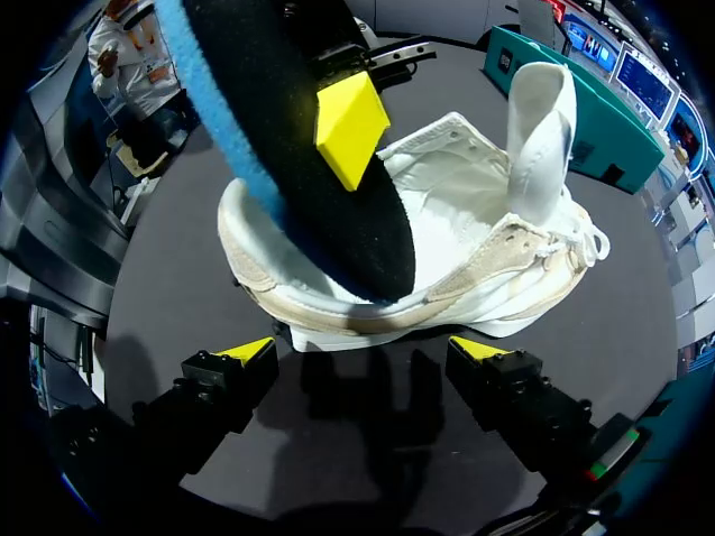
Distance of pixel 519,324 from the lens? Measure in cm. approximately 14.5 centimetres
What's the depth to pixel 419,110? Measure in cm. approximately 28.0 centimetres
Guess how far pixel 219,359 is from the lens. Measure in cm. approximately 7.4 centimetres
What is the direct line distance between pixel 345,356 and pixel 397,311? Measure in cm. approximately 9.4 centimetres
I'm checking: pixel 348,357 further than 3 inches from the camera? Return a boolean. true
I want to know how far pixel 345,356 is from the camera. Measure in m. approximately 0.167 metres
